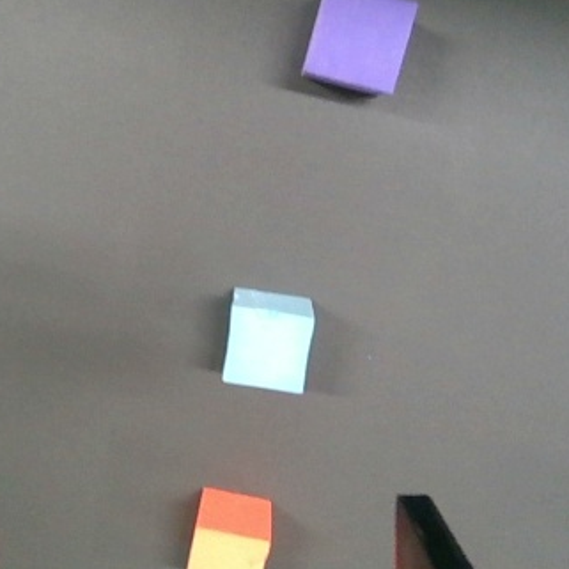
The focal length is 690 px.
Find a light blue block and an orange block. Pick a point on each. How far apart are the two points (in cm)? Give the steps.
Light blue block: at (270, 323), depth: about 50.2 cm
Orange block: at (231, 545), depth: about 54.9 cm
Gap across the image: about 18.3 cm
Depth gap = 54.9 - 50.2 = 4.7 cm
Distance = sqrt(gap across the image^2 + depth gap^2) = sqrt(18.3^2 + 4.7^2) = 18.9 cm
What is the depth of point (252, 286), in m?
0.562
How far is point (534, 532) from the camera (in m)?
0.597
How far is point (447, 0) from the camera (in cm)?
50.6
